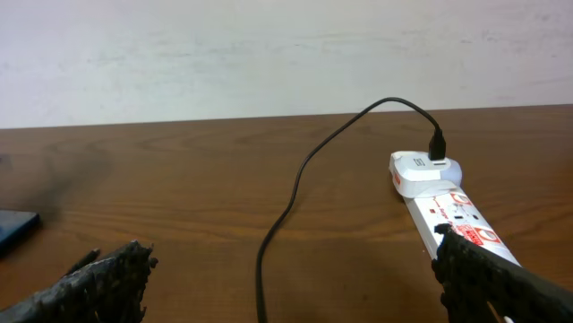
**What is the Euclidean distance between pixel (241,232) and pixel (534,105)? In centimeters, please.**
61.7 cm

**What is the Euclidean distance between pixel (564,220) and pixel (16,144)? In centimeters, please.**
92.6 cm

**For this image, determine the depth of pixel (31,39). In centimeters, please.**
57.0 cm

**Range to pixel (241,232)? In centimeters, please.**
33.8 cm

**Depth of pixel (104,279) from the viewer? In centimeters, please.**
7.3 cm

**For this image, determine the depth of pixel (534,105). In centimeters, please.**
56.4 cm

